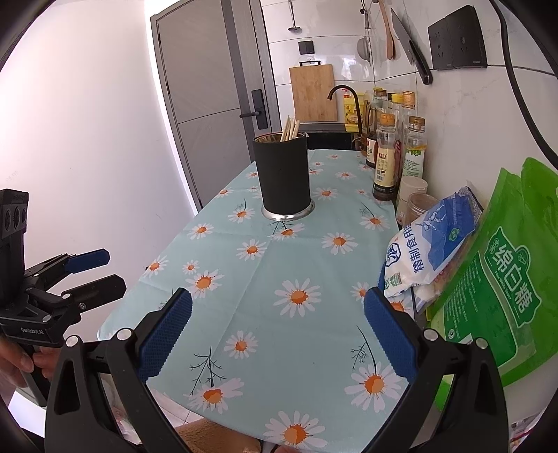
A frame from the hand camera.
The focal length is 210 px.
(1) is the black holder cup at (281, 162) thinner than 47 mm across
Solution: No
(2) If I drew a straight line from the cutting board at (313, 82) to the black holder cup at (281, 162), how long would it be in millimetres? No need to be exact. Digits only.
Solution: 996
